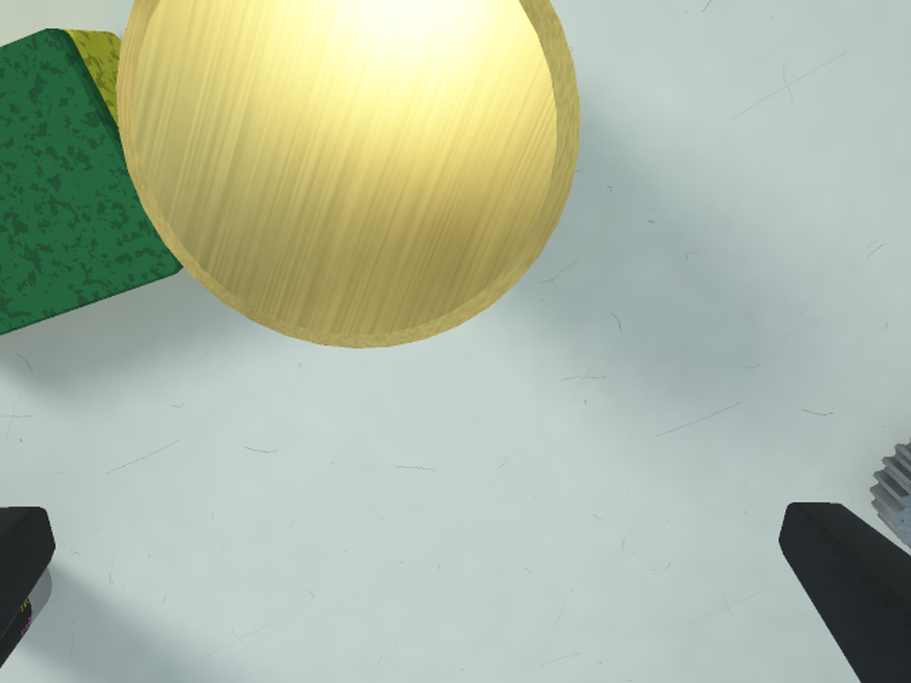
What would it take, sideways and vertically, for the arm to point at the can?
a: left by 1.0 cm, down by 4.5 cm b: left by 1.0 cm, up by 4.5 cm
b: left by 1.0 cm, up by 4.5 cm
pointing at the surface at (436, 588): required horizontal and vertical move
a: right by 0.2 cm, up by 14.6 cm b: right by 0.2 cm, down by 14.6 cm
b: right by 0.2 cm, down by 14.6 cm
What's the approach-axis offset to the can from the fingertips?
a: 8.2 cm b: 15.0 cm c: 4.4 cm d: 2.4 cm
d: 2.4 cm
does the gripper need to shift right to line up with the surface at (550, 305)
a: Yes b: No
a: Yes
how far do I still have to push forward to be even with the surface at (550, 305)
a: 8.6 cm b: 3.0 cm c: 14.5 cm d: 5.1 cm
c: 14.5 cm
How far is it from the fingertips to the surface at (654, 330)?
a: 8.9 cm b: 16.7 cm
b: 16.7 cm
